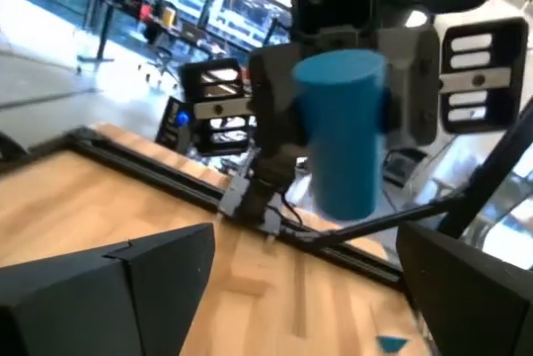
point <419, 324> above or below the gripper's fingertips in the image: Below.
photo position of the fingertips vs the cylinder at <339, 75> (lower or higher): Lower.
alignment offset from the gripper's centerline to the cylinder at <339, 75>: Right by 0.9 centimeters, then up by 5.2 centimeters.
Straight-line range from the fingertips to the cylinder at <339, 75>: 5.4 centimeters.
